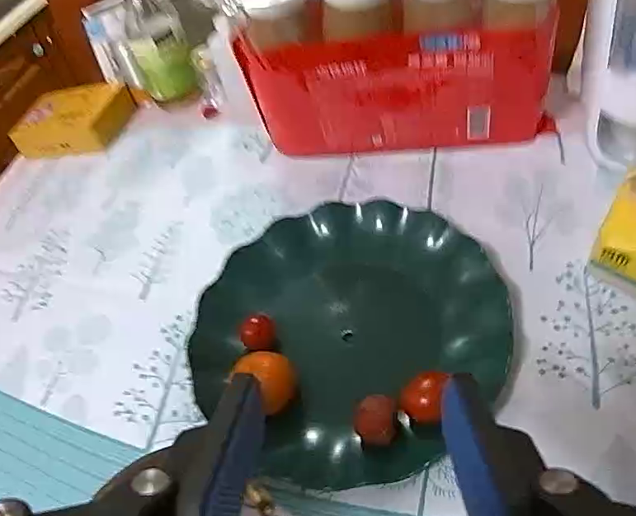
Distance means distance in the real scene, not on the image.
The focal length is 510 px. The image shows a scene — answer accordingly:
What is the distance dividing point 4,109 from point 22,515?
165.2 centimetres

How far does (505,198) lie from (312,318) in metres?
0.207

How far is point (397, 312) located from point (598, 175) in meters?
0.247

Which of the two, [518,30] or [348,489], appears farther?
[518,30]

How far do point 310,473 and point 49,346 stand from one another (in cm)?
29.5

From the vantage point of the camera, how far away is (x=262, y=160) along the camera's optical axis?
536 millimetres

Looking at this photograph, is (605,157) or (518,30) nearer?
(518,30)

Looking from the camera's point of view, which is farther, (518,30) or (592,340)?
(518,30)

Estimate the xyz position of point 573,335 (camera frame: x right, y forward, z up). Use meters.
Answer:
(0.191, 0.340, -0.058)

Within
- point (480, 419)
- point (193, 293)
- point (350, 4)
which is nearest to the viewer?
point (480, 419)

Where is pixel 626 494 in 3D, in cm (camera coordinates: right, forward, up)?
(20.0, 25.9, -15.8)

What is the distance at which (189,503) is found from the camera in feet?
0.251

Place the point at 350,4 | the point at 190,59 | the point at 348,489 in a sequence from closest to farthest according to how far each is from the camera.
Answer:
the point at 348,489 → the point at 350,4 → the point at 190,59

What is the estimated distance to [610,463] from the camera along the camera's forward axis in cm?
27.5

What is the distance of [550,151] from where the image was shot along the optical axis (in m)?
0.459

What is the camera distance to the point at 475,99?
0.425 metres

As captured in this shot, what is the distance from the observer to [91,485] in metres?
0.344

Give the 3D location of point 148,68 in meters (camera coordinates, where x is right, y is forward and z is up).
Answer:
(-0.219, 0.586, 0.241)

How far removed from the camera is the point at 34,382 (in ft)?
1.362

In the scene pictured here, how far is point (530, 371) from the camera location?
33.2cm

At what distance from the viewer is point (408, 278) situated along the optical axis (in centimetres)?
39.5

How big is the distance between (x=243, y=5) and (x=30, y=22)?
145.2 cm

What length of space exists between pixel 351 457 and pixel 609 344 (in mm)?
206
